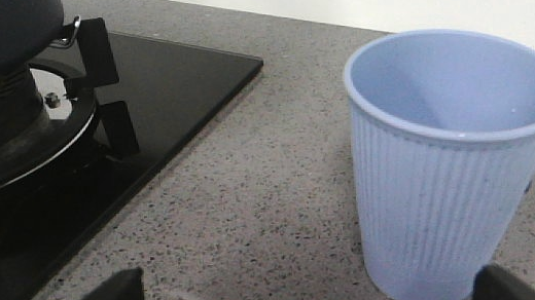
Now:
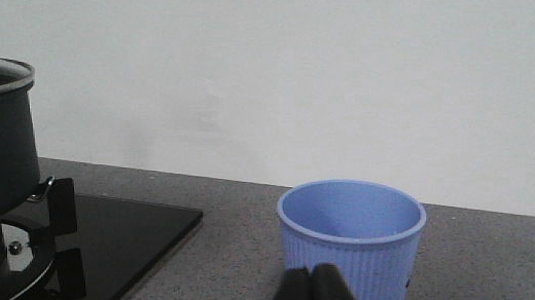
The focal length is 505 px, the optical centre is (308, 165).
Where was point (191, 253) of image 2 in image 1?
[248, 112]
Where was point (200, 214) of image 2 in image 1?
[260, 63]
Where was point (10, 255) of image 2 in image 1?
[48, 108]
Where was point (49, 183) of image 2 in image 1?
[76, 25]
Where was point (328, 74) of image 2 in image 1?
out of view
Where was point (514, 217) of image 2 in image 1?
out of view
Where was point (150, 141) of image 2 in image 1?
out of view
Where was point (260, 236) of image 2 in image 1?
[330, 93]
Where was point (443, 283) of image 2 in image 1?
out of view
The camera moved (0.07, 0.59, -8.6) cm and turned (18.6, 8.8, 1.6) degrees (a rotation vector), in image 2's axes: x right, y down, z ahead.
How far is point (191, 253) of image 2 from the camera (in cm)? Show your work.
In image 1: (248, 112)
Lens distortion: small
Without the rotation = (248, 112) rotated by (-18.6, -8.8, -1.6) degrees = (165, 282)
Disparity in y = 282 - 253 = 29 px
Pixels from centre = 282 - 165 = 117 px
Depth = (focal length · move down - pixels from centre · move ahead) / disparity = (505 · 0.59 - 117 · (-8.6)) / 29 = (297.95 - (-1006.2)) / 29 = 1304.15 / 29 = 45.0 cm
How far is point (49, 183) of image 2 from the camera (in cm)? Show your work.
In image 1: (76, 25)
Lens distortion: small
Without the rotation = (76, 25) rotated by (-18.6, -8.8, -1.6) degrees = (-18, 196)
Disparity in x = -18 - 49 = -67 px
Pixels from centre = -18 - 308 = -326 px
Depth = (focal length · move right - pixels from centre · move ahead) / disparity = (505 · 0.07 - (-326) · (-8.6)) / (-67) = (35.35 - 2803.6) / (-67) = -2768.25 / (-67) = 41.3 cm
